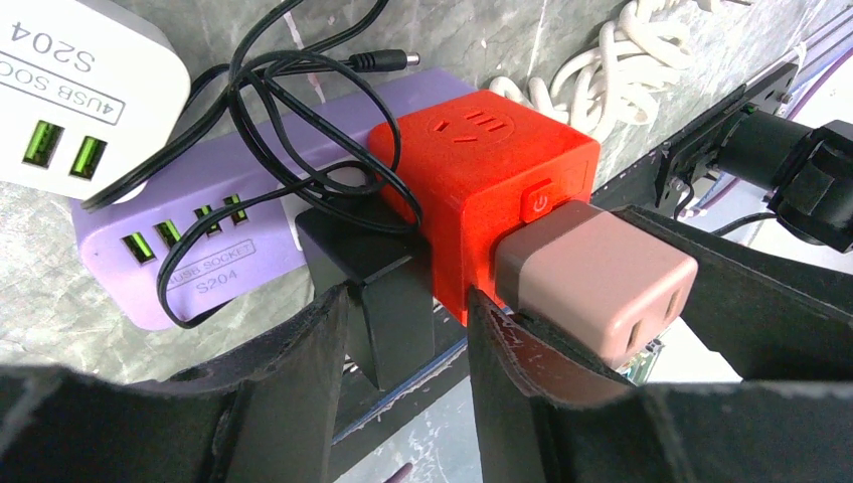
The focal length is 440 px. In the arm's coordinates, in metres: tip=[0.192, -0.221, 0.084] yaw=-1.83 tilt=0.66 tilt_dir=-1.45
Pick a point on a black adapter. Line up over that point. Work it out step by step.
Black adapter: pixel (367, 273)
Spot straight below the gripper: (407, 295)
Gap right in the image: about -0.013 m
Gap up in the image: about 0.016 m
Image right, in the arm's axes = (cos(yaw), sin(yaw)) = (cos(-1.83), sin(-1.83)) = (-0.256, -0.967)
Image up, in the arm's axes = (-sin(yaw), cos(yaw)) = (0.967, -0.256)
Move = gap right * image right + gap up * image up = -0.013 * (-0.256, -0.967) + 0.016 * (0.967, -0.256) = (0.019, 0.008) m
New position = tip + move = (0.192, -0.221) + (0.019, 0.008) = (0.211, -0.213) m
Length of the move = sqrt(0.019^2 + 0.008^2) = 0.021 m
Lined up already (within 0.02 m)? 0.021 >= 0.02, so no
